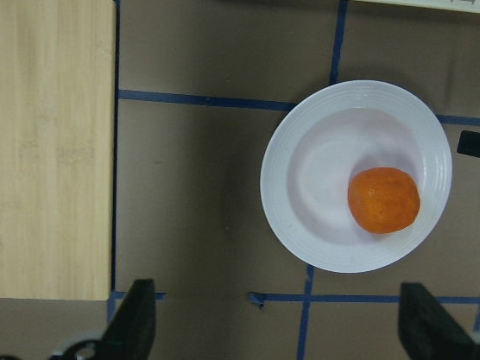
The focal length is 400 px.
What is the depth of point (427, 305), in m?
0.13
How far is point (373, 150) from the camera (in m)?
0.47
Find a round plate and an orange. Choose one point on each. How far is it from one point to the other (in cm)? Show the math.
Round plate: pixel (356, 126), depth ≈ 45.6 cm
Orange: pixel (382, 195), depth ≈ 42.6 cm
Offset across the image ≈ 7.8 cm
Depth offset = 45.6 − 42.6 = 3.0 cm
Total distance = √(offset across the image² + depth offset²) = √(7.8² + 3.0²) = 8.4 cm
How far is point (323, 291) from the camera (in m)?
0.51
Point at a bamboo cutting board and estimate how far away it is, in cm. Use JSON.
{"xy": [37, 51], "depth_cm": 40.3}
